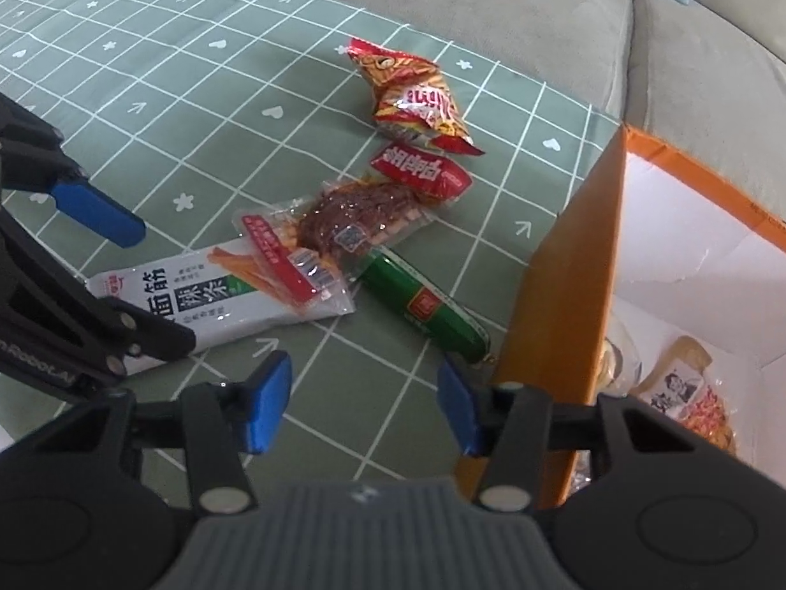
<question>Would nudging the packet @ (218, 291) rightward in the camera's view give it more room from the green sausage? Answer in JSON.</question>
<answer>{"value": "no"}</answer>
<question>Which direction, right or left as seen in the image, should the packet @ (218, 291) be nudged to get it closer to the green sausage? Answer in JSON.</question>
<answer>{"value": "right"}</answer>
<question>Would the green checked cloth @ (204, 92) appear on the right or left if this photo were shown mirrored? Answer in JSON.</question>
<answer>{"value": "right"}</answer>
